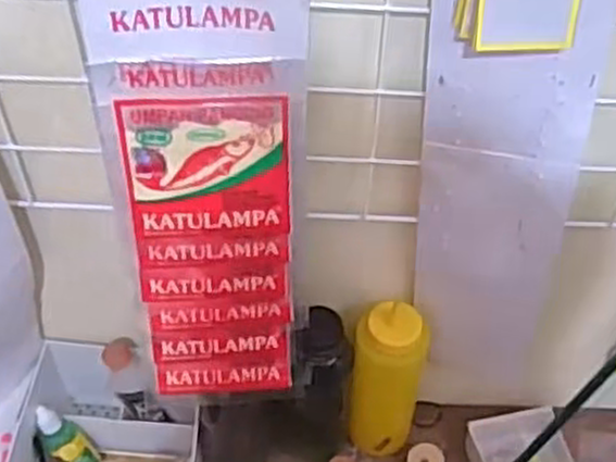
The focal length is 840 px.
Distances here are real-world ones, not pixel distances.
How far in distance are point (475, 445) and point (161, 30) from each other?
19.20 inches

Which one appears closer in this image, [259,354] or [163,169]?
[163,169]

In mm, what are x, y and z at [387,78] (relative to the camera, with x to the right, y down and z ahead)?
(49, -93, 517)

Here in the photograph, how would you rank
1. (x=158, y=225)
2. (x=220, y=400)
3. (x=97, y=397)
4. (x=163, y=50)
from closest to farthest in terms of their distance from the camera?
(x=163, y=50) → (x=158, y=225) → (x=220, y=400) → (x=97, y=397)

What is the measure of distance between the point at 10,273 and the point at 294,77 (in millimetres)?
265

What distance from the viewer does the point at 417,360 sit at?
68.4cm

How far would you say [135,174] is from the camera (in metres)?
0.515

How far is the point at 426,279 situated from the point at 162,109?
0.403m

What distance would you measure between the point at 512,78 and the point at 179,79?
0.189 meters

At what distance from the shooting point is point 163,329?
1.979 ft

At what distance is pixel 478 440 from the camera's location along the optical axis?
2.506 feet

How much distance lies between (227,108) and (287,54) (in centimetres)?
4.9

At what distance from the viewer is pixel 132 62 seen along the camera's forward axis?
472 millimetres

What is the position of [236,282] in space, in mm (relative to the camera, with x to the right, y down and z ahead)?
(-49, 35, 582)

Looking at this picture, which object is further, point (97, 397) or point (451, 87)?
point (97, 397)

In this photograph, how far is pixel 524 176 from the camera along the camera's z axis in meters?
0.535

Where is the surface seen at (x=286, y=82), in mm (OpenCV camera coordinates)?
(-12, -85, 486)

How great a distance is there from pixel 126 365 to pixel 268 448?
0.506ft

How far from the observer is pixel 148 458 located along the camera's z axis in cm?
76.9

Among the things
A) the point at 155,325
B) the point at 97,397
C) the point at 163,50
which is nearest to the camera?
the point at 163,50

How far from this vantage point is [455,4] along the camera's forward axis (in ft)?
1.479

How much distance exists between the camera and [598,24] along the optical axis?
449mm

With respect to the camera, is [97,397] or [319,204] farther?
[97,397]
